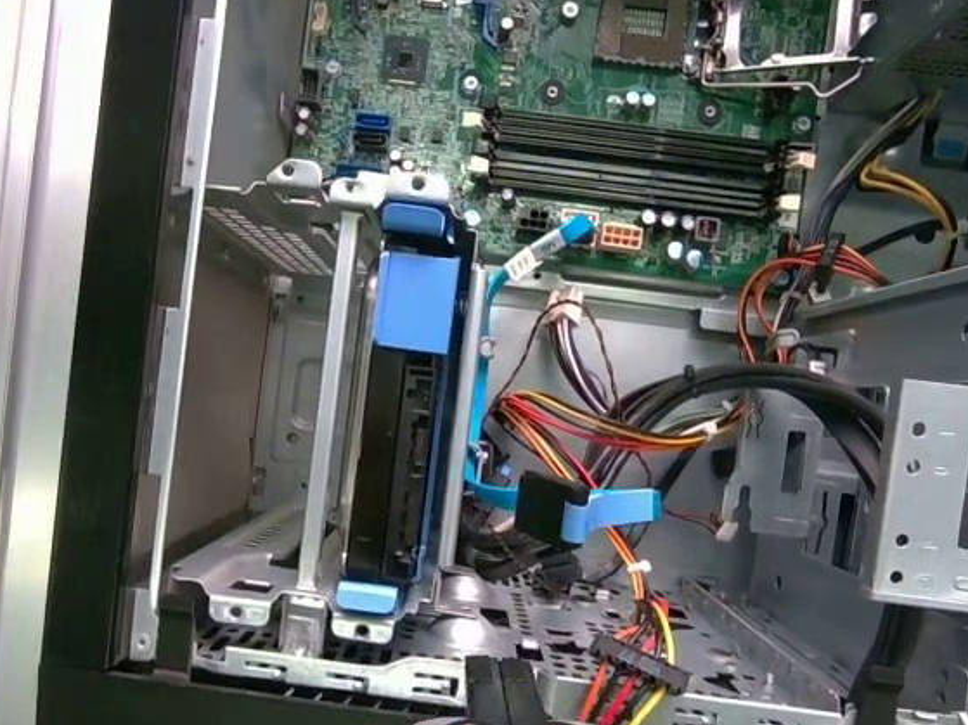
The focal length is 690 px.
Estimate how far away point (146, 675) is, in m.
0.178
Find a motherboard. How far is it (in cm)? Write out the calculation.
Location: (556, 108)
Opposite edges: (293, 128), (809, 144)
Apparent size = √((809 − 293)² + (144 − 128)²) = 516 px
True size ≈ 23.7 cm
Depth = focal length × true size ÷ apparent size = 690 × 23.7 ÷ 516 = 31.7 cm
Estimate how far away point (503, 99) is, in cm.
32.4
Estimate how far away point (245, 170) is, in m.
0.278
